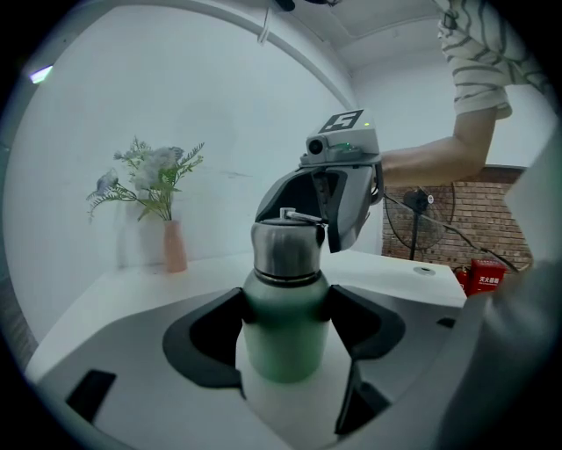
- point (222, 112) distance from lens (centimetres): 38.2
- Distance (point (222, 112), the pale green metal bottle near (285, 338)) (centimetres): 62.9
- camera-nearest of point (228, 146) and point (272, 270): point (272, 270)
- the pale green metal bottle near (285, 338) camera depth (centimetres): 8.2
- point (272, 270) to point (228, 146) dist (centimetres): 48.8
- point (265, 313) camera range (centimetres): 8.3
